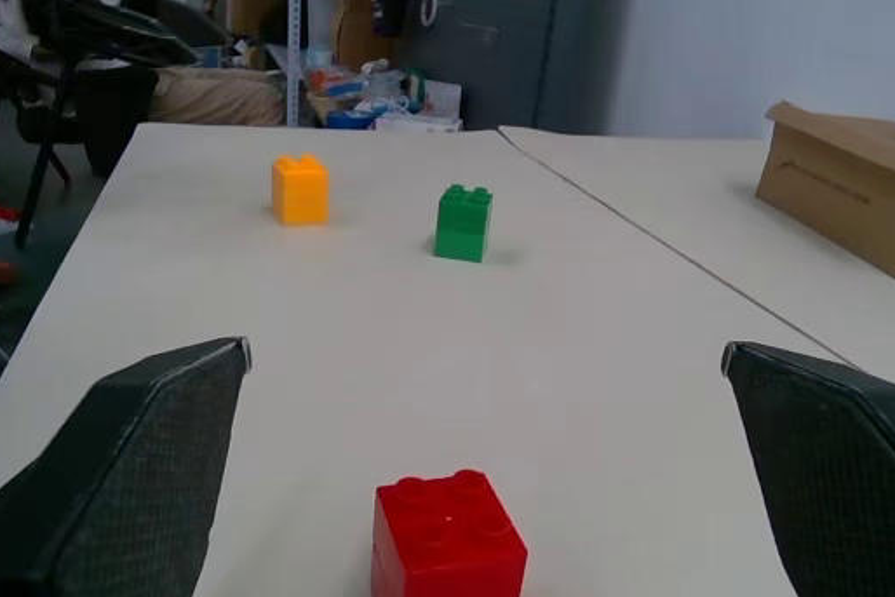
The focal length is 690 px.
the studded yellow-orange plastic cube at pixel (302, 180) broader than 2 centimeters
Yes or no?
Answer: Yes
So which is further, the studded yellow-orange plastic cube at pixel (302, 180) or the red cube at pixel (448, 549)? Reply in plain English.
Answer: The studded yellow-orange plastic cube is deeper.
